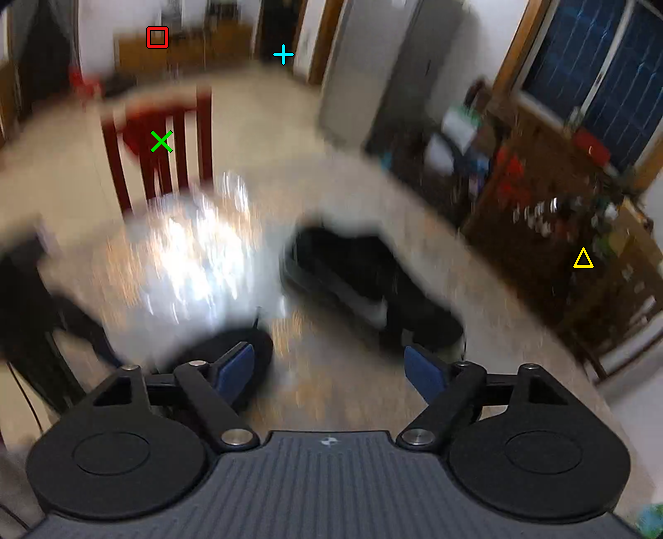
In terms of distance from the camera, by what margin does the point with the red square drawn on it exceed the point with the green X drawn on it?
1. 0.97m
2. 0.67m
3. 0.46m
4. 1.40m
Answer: 4
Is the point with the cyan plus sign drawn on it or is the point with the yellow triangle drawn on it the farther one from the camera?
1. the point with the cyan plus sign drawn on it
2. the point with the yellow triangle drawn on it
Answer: 1
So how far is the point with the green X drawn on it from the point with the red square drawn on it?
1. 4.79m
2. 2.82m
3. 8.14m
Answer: 2
